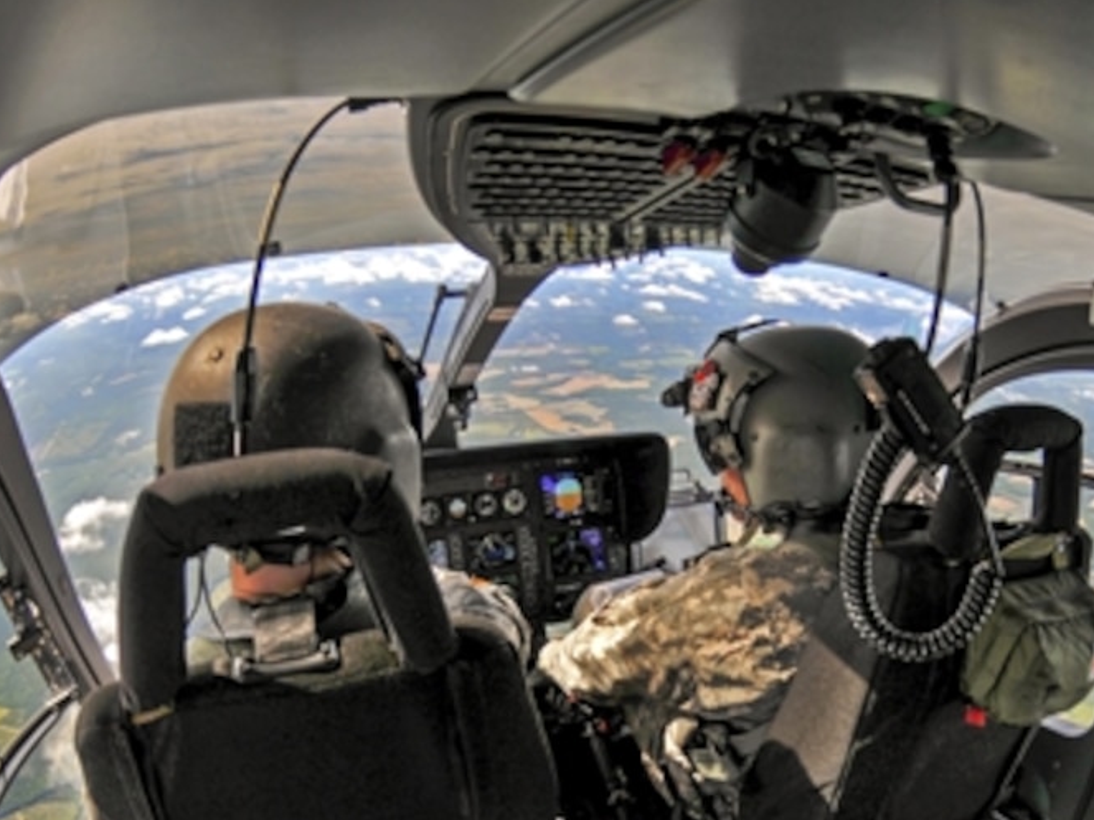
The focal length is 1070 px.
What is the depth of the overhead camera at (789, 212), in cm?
223.0
